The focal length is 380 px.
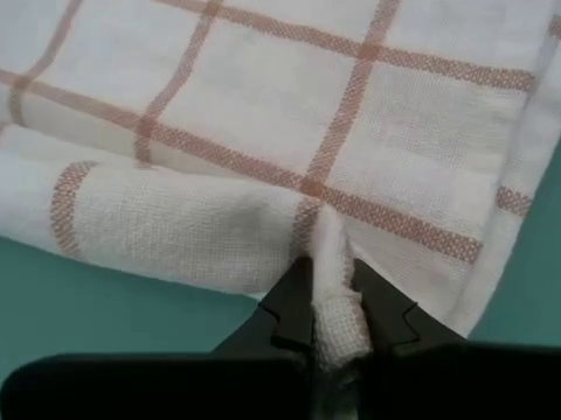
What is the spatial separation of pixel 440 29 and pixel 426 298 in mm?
89

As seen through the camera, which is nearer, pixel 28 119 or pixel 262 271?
pixel 262 271

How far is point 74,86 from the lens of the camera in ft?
0.51

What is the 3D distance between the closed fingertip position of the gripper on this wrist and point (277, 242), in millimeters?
17

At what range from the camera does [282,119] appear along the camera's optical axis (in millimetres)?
135

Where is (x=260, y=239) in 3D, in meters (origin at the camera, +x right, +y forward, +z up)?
(-0.006, 0.114, -0.009)

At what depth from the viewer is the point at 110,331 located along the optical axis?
139 millimetres

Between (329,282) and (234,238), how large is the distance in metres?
0.04

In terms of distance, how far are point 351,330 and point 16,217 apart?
122 mm

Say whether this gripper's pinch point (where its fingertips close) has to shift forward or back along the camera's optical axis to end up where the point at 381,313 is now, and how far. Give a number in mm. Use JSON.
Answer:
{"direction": "back", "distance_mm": 38}

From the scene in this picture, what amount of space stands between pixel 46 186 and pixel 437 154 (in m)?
0.13

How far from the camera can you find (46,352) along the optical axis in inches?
5.70

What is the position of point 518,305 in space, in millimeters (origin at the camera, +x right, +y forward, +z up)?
(70, 109, -28)

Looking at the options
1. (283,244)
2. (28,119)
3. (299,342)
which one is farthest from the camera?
(28,119)

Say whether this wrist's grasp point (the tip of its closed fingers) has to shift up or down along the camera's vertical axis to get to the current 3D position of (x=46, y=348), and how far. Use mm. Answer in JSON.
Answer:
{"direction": "down", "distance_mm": 35}

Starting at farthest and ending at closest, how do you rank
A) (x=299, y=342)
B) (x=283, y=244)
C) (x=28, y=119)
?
(x=28, y=119), (x=283, y=244), (x=299, y=342)

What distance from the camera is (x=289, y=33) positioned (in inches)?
5.51

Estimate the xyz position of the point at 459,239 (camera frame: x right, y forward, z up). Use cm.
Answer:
(5.1, 10.6, -0.9)

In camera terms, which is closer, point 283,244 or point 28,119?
point 283,244

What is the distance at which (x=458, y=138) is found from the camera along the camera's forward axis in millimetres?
116

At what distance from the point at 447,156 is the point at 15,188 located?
14.6cm

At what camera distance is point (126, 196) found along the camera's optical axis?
122 millimetres

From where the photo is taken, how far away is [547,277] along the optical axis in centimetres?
10.8

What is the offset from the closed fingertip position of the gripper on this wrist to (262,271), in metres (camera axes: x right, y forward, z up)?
(-0.018, 0.007, 0.000)

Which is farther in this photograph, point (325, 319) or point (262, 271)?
point (262, 271)

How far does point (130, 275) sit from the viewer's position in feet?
0.46
